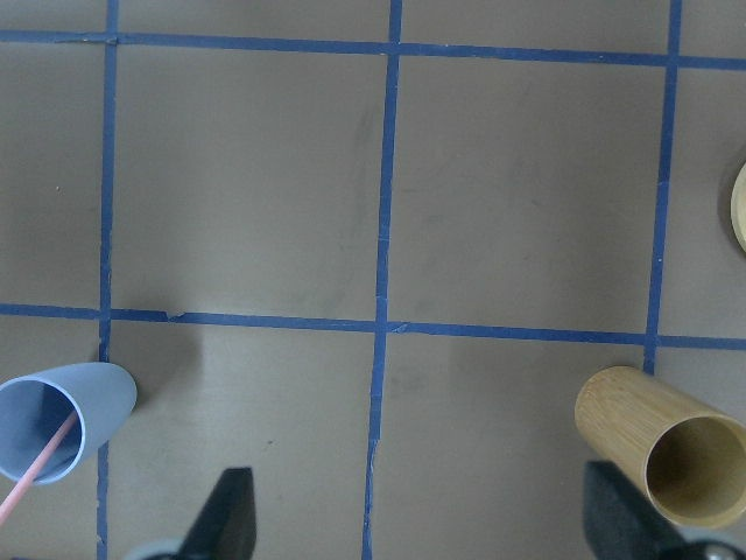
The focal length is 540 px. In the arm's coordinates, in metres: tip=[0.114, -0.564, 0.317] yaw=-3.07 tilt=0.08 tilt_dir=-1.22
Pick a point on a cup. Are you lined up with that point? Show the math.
Cup: at (57, 413)
Spot straight below the gripper: (399, 341)
Error right in the picture ~ -0.293 m
Error up in the picture ~ -0.053 m
Picture right, in the arm's axes = (cos(yaw), sin(yaw)) = (cos(-3.07), sin(-3.07)) = (-0.997, -0.072)
Picture up, in the arm's axes = (-sin(yaw), cos(yaw)) = (0.072, -0.997)
Move = error right * picture right + error up * picture up = -0.293 * (-0.997, -0.072) + (-0.053) * (0.072, -0.997) = (0.288, 0.074) m
Target = tip + move = (0.114, -0.564) + (0.288, 0.074) = (0.402, -0.490) m
Length of the move = sqrt(0.288**2 + 0.074**2) = 0.297 m
Lined up (within 0.02 m)? 0.297 >= 0.02, so no
